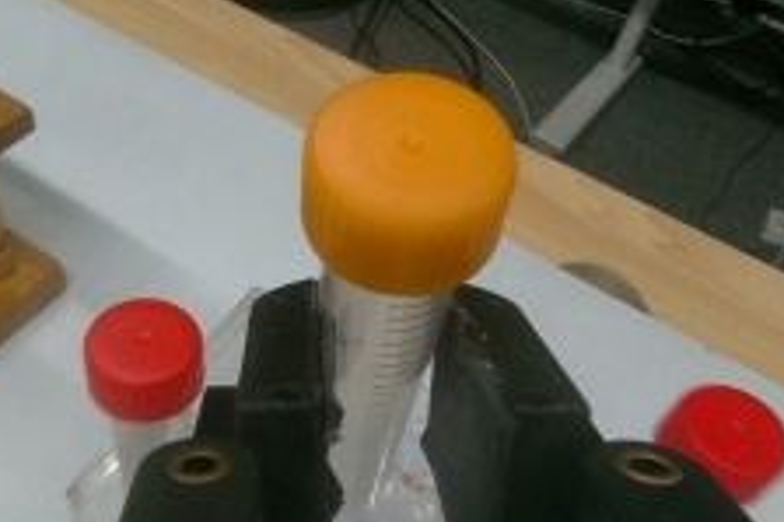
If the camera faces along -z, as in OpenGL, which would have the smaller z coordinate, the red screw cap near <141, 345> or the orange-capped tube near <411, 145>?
the red screw cap
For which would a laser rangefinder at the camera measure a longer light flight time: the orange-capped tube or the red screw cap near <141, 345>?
the red screw cap
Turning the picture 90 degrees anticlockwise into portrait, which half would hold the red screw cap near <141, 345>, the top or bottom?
bottom
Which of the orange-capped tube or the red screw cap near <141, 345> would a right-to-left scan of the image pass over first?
the orange-capped tube
